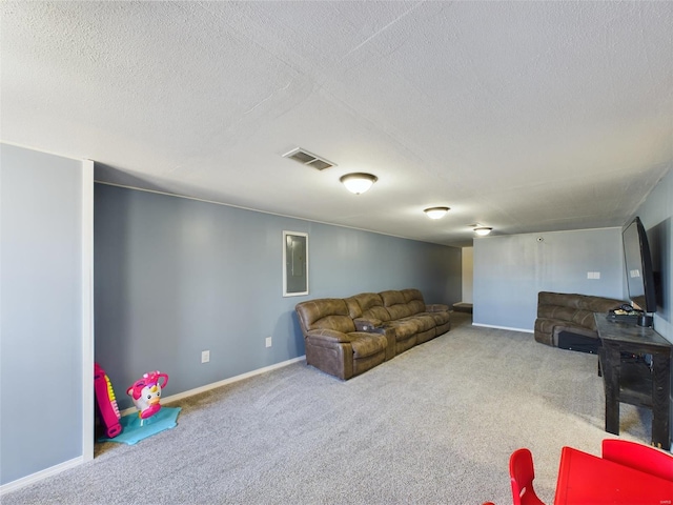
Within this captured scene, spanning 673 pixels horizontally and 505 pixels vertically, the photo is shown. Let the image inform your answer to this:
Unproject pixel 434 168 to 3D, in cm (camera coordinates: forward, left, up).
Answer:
(244, -83, 71)

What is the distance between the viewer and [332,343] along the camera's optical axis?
12.5ft

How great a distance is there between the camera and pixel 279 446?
92.7 inches

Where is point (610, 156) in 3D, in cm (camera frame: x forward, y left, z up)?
(214, -204, 72)

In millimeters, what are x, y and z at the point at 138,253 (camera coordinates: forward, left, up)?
(3014, 2072, -5)

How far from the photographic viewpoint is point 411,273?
7621 millimetres

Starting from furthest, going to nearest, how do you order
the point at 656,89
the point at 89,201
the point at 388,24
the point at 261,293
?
the point at 261,293
the point at 89,201
the point at 656,89
the point at 388,24

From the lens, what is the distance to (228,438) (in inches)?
97.5

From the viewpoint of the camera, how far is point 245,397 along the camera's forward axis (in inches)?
128

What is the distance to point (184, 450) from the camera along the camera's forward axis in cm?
231

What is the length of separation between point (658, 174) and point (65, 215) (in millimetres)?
4848

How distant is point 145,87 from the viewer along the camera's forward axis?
134 centimetres

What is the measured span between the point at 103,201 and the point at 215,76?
2321 mm

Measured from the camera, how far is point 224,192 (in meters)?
3.14

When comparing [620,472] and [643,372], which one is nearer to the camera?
[620,472]

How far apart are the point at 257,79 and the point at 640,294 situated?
406 centimetres

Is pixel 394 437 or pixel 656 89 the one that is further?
pixel 394 437

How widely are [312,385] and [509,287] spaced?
17.9 ft

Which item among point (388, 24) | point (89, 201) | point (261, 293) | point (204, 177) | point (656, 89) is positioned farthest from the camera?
point (261, 293)

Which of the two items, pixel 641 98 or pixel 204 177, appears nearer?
pixel 641 98

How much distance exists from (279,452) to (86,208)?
2404mm

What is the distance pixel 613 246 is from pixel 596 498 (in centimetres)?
653

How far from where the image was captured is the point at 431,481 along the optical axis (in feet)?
6.42
